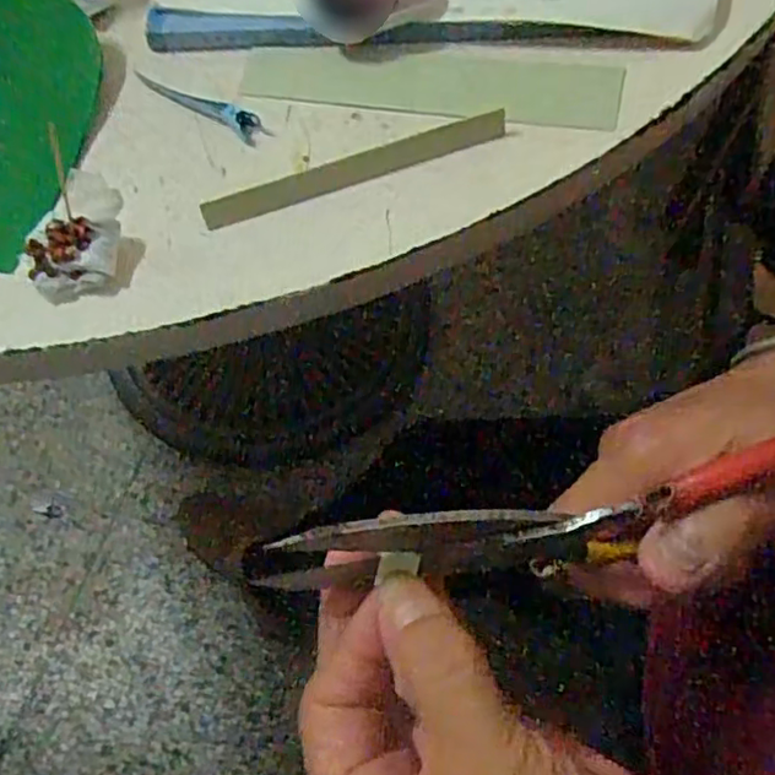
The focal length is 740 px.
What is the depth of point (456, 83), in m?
0.376
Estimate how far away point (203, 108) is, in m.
0.374
